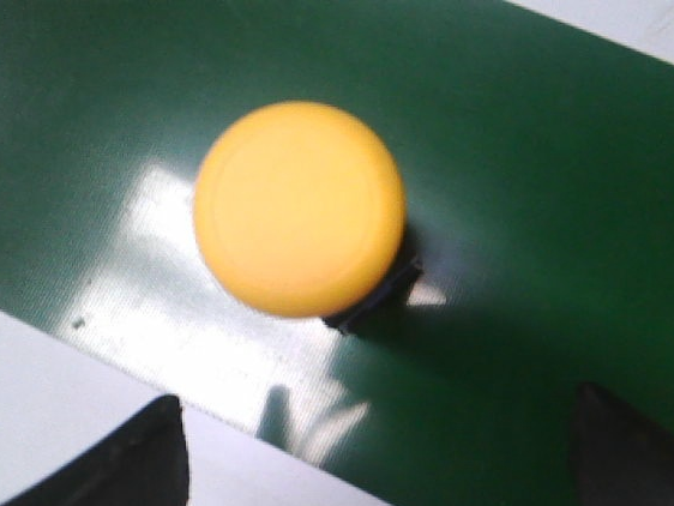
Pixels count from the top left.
Test: the yellow button width greater than 0.02 meters? (Y/N)
Y

